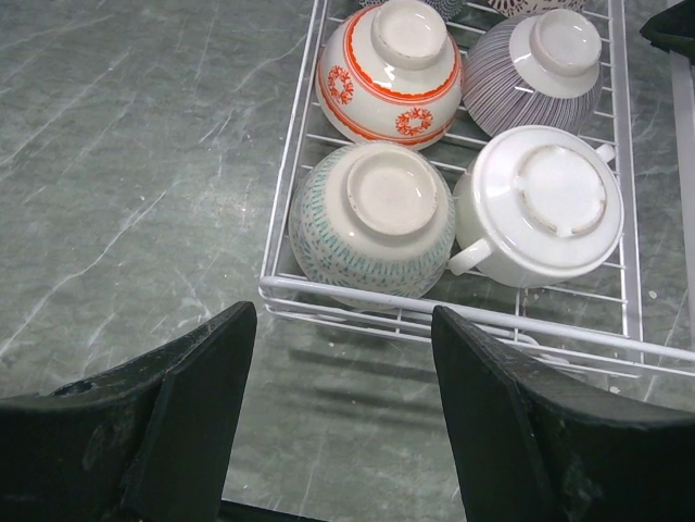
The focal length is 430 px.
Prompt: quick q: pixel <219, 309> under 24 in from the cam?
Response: yes

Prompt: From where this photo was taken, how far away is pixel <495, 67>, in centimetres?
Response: It's 30.0 cm away.

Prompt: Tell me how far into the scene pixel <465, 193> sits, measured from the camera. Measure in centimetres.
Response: Around 26.5 cm.

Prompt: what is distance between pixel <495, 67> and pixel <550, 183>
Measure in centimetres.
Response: Around 9.7 cm, point to point.

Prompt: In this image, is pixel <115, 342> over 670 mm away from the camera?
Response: no

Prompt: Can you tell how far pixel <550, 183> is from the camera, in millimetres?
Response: It's about 267 mm away.

